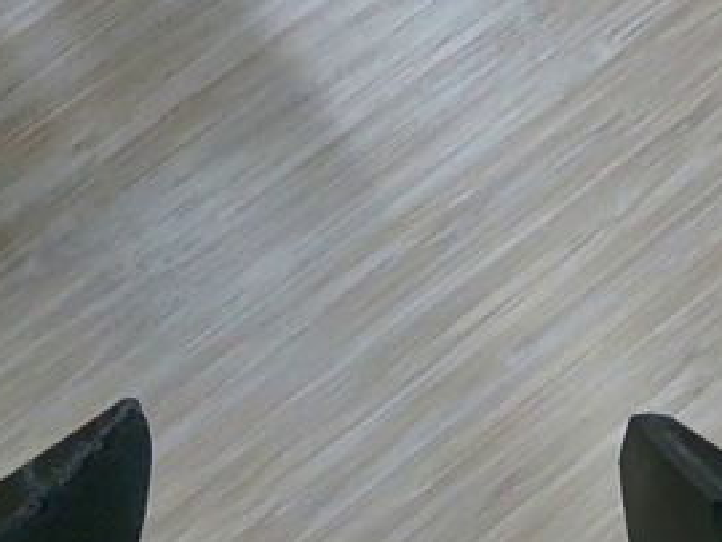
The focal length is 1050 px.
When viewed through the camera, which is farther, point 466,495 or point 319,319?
point 466,495

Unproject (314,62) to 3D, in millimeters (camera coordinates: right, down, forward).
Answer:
(-8, -36, 186)

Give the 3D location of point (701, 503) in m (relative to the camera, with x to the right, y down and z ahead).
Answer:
(0.036, 0.025, 0.109)

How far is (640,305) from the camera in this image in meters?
0.25

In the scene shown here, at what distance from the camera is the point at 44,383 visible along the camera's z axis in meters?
0.19

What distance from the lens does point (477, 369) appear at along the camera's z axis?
23.2 cm

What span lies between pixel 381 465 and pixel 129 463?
97 millimetres

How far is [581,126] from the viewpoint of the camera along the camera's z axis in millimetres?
218

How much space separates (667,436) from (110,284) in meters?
0.10

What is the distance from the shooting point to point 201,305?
0.642ft

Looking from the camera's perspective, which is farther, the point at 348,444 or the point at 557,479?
the point at 557,479

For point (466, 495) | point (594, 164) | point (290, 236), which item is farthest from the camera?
point (466, 495)

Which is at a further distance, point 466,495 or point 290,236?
point 466,495

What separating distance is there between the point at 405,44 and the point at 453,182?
0.03 metres

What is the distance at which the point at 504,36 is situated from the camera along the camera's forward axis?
0.20m

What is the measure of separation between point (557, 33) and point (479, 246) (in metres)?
0.05

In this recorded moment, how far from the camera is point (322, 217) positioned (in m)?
0.20

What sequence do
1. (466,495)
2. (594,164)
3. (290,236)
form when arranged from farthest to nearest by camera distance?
(466,495) → (594,164) → (290,236)

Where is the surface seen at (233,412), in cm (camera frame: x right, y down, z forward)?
(-2.5, 2.8, 20.8)

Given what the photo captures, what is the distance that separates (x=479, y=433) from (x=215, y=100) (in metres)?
0.10

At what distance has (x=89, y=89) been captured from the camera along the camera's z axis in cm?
17.1

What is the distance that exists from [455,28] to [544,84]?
0.02 metres

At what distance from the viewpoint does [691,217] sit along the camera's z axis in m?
0.24
